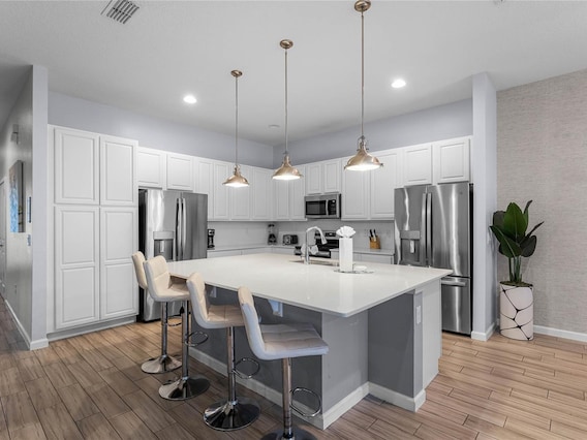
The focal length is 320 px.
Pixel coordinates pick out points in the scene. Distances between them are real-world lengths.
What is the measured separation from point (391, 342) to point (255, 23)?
269cm

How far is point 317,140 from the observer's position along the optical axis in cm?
610

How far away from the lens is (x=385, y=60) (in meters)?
3.22

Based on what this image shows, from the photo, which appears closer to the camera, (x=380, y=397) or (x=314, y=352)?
(x=314, y=352)

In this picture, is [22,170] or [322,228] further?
[322,228]

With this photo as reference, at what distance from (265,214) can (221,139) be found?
5.20ft

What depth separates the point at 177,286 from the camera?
2.69 metres

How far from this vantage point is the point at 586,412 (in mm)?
2169

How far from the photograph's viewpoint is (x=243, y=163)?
6.31 metres

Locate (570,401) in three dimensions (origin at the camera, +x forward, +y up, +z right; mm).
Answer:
(2306, -1301, 1993)

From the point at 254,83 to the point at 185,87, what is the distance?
0.84m

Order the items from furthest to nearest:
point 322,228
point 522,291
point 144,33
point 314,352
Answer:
point 322,228
point 522,291
point 144,33
point 314,352

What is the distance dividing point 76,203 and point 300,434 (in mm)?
3452

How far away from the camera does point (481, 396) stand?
7.83 ft

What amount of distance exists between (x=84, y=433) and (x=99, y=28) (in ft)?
9.80

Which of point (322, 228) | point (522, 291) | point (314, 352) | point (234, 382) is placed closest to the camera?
point (314, 352)

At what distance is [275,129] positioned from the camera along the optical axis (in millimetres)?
5704

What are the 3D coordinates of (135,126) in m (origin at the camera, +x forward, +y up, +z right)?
(4.84, 1.39, -2.33)

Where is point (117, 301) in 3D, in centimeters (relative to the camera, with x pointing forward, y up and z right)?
(408, -101, -219)

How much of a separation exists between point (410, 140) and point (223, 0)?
11.1 ft

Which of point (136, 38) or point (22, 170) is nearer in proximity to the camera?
point (136, 38)

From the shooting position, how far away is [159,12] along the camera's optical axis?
2.50 meters

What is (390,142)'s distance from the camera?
199 inches
